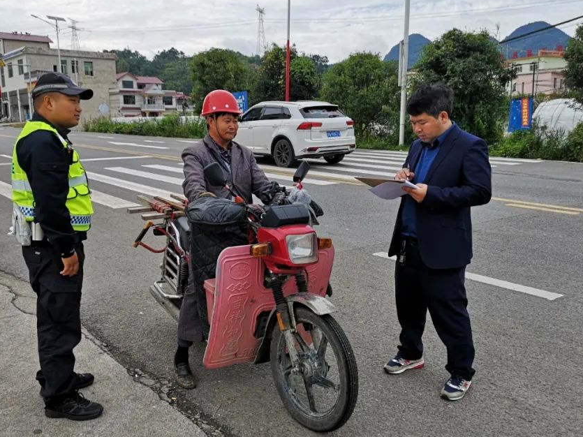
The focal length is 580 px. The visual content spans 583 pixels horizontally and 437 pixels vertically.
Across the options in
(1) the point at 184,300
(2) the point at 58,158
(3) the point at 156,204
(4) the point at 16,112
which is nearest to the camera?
(2) the point at 58,158

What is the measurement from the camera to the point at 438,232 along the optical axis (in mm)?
3161

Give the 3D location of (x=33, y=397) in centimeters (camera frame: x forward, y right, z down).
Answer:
(323, -148, 103)

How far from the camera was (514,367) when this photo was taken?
11.9 feet

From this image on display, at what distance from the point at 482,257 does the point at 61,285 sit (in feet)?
15.1

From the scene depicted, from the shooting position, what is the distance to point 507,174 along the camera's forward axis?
13.0 m

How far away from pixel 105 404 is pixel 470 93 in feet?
62.6

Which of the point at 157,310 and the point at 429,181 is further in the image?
the point at 157,310

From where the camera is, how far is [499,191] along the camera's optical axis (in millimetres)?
10507

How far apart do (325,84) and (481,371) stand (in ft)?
80.4

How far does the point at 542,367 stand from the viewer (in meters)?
3.62

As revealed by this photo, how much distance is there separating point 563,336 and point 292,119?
11.2m

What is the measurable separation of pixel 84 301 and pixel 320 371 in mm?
2748

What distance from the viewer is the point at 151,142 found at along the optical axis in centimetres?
2530

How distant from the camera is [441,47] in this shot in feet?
66.5

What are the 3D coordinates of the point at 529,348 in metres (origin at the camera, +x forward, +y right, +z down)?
(3.90, 1.58, 0.87)

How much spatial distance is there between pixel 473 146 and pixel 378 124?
2148 centimetres

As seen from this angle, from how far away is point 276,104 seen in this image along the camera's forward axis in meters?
15.6

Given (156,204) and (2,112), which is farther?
(2,112)

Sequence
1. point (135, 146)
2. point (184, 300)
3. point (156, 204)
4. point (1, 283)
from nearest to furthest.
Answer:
1. point (184, 300)
2. point (156, 204)
3. point (1, 283)
4. point (135, 146)

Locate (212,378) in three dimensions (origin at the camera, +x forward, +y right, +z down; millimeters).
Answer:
(3472, -479, 969)

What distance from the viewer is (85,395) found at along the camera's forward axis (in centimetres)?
323

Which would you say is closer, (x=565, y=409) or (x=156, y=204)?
(x=565, y=409)
